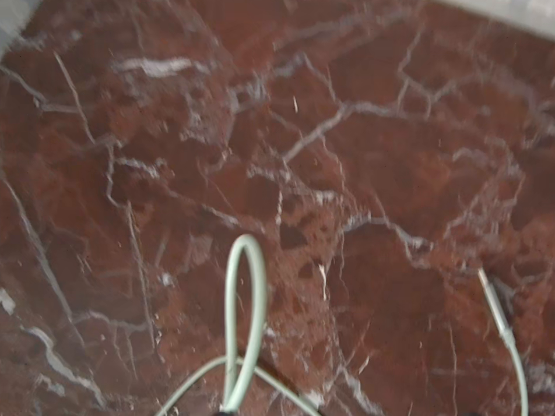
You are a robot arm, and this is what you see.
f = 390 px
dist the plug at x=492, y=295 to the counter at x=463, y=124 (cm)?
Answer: ~14.3 cm
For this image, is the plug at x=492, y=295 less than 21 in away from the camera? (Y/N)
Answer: Y
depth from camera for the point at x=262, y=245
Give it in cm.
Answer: About 37.4 cm from the camera.
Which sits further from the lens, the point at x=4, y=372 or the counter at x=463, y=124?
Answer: That would be the point at x=4, y=372.
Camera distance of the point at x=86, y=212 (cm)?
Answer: Approximately 45.4 cm.
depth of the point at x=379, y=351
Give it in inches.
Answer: Roughly 12.4 in from the viewpoint.
